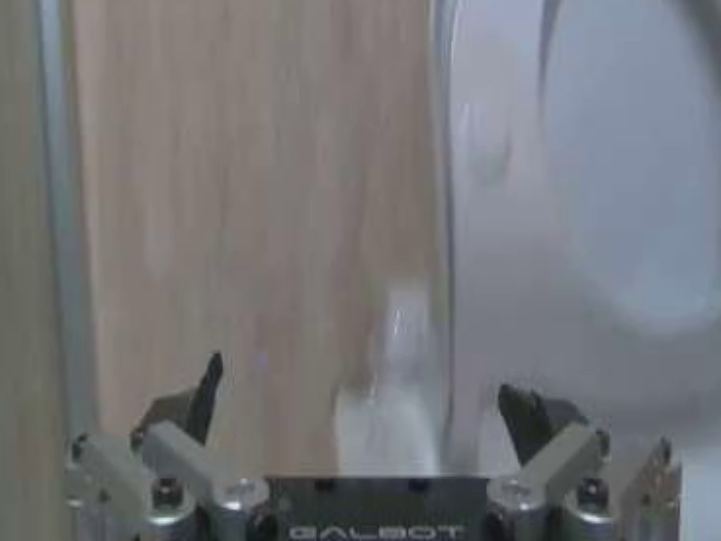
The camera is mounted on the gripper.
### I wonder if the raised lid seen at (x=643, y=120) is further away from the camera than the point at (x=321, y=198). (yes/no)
no

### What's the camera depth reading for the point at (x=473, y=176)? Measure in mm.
536

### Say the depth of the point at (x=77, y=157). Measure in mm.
817

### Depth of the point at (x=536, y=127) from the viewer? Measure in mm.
536

